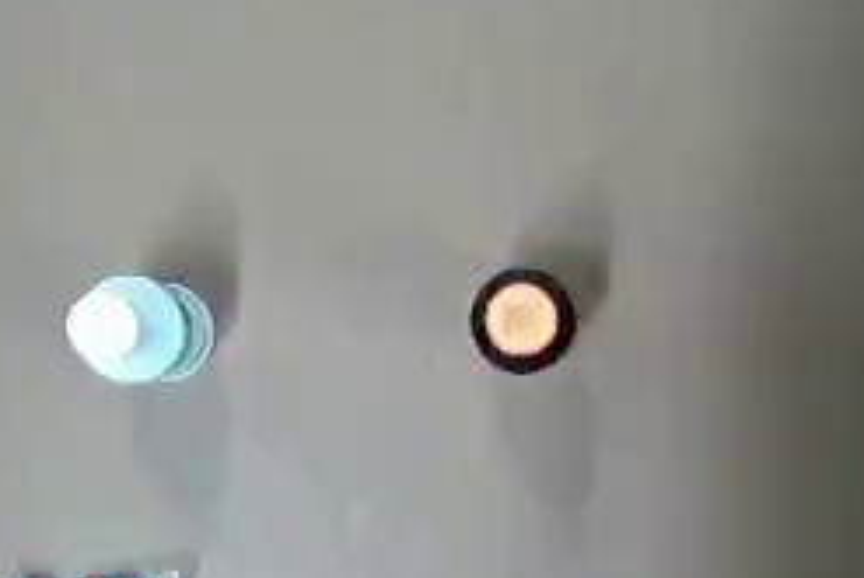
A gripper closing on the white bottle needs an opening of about 4.4 cm.
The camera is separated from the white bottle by 55.7 cm.
